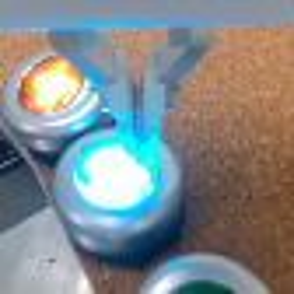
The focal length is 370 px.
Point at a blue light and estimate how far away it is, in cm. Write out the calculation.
Position in the image: (106, 176)
Endpoints: (82, 151), (139, 202)
Apparent span = sqrt((139 - 82)**2 + (202 - 151)**2) = 76 px
Physical span ~ 3.6 cm
Distance from the camera = focal length * physical span / apparent span = 370 * 3.6 / 76 = 17.5 cm
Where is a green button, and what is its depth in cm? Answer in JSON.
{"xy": [201, 285], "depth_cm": 15.0}
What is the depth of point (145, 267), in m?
0.195
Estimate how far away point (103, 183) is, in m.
0.167
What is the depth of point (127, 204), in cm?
16.6
